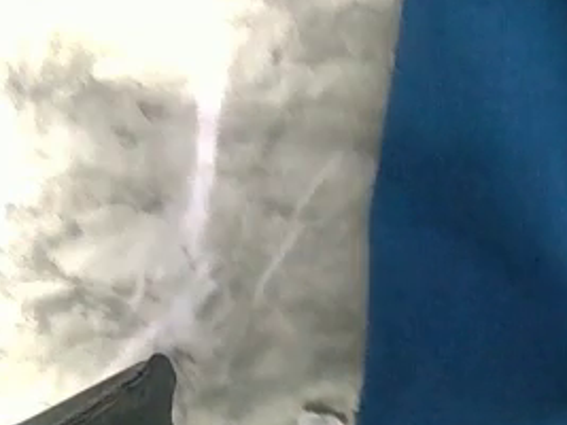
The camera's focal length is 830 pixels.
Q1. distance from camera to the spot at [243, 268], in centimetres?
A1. 14.8 centimetres

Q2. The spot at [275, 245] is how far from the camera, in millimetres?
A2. 146 millimetres

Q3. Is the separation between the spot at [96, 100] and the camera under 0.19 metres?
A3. yes

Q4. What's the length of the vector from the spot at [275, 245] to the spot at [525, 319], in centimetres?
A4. 4.7 centimetres

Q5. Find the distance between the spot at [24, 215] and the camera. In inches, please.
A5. 5.5 inches

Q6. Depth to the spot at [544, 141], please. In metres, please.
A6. 0.137 metres

